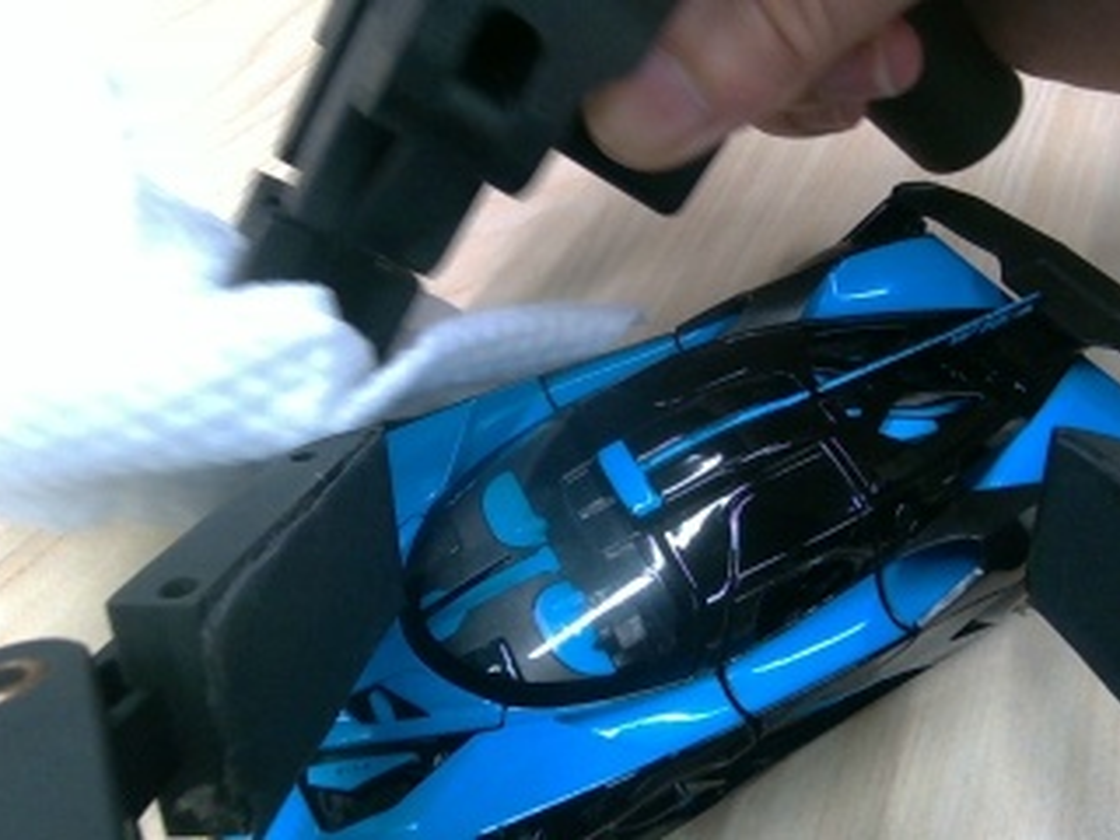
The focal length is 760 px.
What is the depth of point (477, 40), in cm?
8.0
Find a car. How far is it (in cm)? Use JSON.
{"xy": [715, 516], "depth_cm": 9.5}
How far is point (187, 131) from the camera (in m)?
0.20
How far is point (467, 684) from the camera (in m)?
0.09
